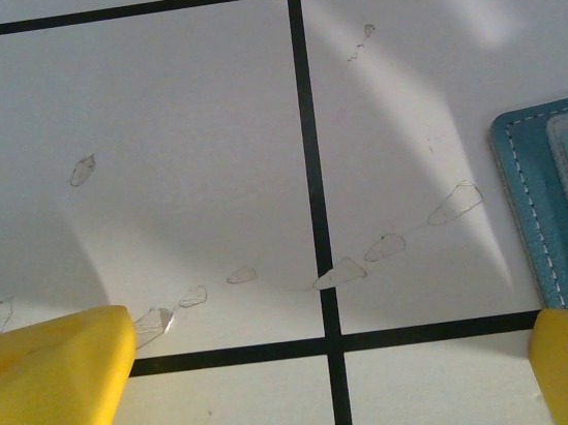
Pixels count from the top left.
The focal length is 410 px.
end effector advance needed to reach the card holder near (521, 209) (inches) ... 0.7
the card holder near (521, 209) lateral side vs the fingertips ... right
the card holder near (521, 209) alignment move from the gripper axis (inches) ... right 1.8, then up 0.8
